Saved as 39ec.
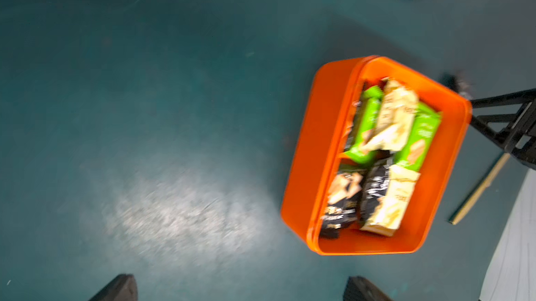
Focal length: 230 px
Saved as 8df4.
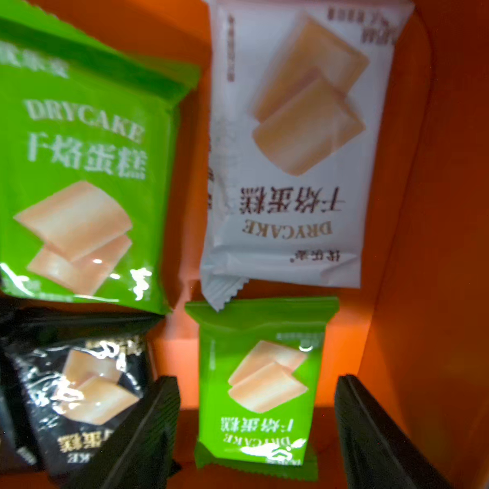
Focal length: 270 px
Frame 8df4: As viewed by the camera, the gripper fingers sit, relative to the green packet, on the right.
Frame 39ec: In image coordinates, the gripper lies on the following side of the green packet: left.
